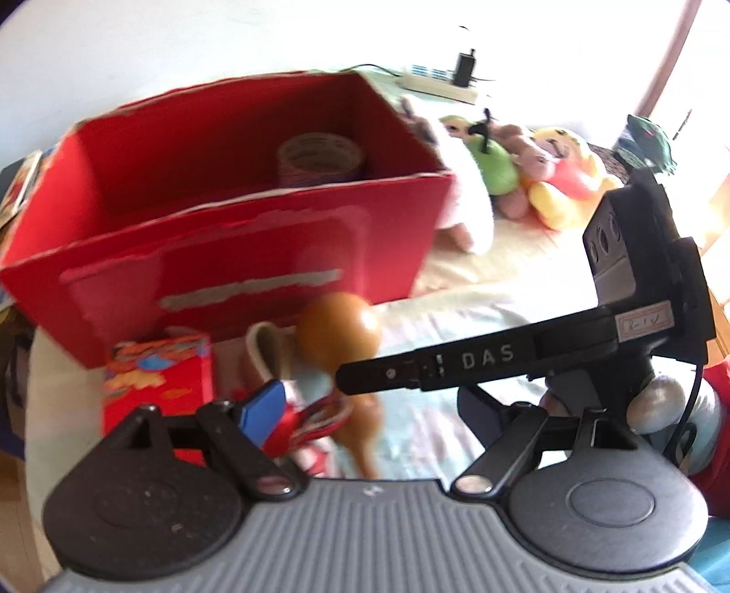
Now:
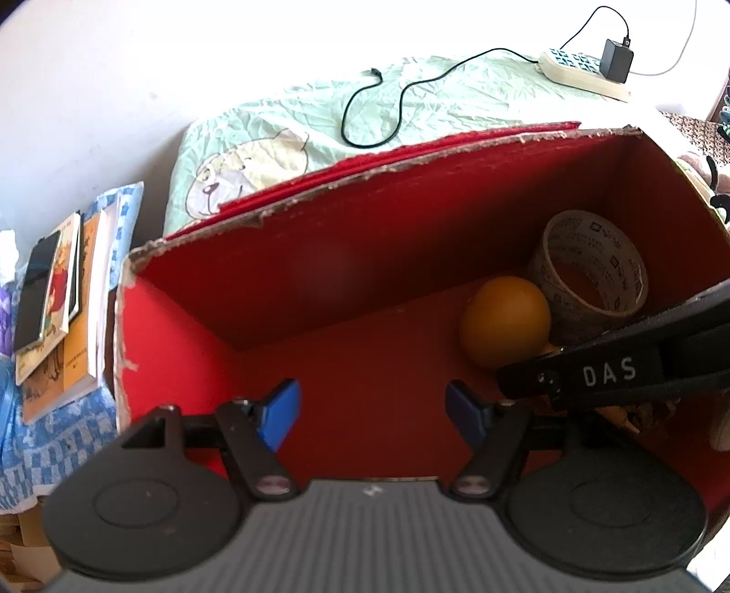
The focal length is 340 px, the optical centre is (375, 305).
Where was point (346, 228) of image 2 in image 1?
[167, 123]
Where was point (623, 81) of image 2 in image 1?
[466, 85]
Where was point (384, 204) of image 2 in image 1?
[185, 111]
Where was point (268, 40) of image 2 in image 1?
[195, 48]
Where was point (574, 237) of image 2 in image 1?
[328, 154]
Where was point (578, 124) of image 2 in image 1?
[304, 71]
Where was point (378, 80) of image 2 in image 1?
hidden
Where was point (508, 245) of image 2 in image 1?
[272, 154]
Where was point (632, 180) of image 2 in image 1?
[357, 105]
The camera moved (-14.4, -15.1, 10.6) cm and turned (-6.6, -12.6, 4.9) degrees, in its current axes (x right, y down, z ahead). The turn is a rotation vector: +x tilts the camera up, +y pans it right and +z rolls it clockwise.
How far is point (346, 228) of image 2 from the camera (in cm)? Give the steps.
In image 1: (167, 123)
Lens distortion: too large to triangulate
Estimated depth ≈ 15.6 cm
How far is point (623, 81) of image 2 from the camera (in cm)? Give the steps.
In image 1: (466, 85)
Lens distortion: too large to triangulate
Estimated depth ≈ 33.9 cm
